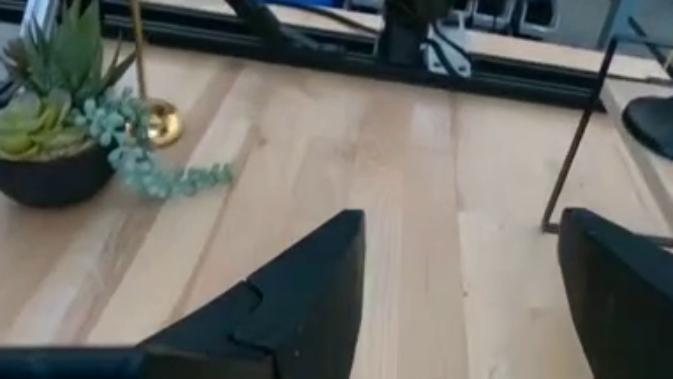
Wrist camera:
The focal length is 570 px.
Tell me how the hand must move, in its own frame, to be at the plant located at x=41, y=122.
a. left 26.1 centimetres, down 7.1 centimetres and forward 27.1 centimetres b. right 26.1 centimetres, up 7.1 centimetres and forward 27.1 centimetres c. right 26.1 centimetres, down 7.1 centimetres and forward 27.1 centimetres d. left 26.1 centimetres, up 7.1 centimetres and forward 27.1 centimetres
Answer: a
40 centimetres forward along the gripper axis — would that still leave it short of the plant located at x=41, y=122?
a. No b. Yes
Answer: a
